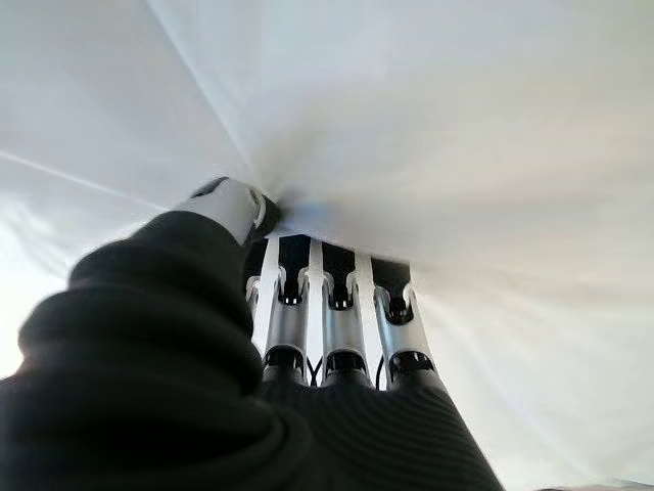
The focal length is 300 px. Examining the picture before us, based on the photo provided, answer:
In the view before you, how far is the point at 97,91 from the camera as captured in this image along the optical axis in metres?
0.12

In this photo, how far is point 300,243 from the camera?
12.9cm

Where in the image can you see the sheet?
(429,123)

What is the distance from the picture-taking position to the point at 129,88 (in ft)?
0.39

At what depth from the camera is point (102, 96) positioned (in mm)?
124
